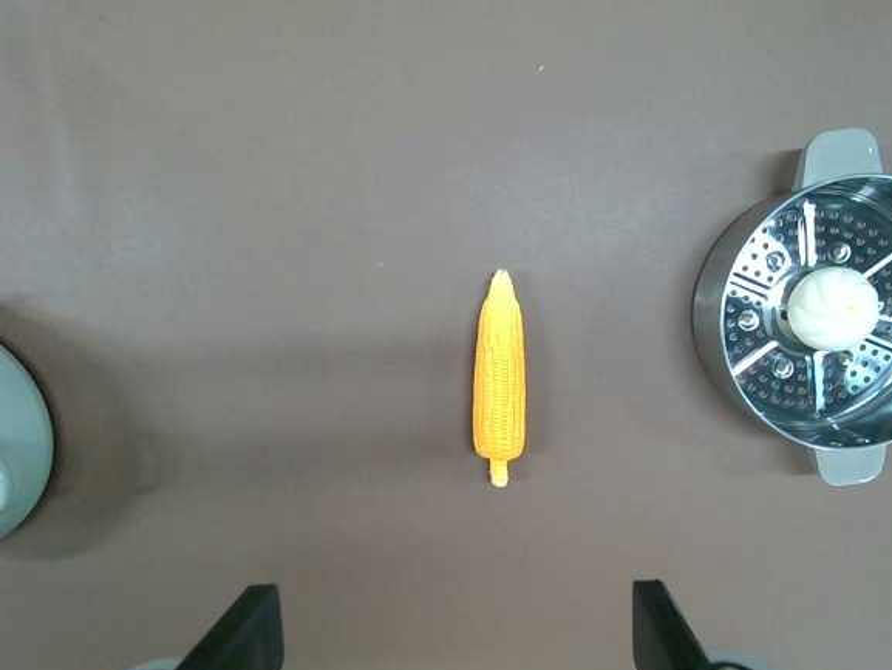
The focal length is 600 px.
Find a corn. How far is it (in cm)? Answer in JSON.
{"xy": [500, 382], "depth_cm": 54.5}
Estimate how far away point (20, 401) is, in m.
0.557
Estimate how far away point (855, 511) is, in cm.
60.7
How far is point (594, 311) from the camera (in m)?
0.577
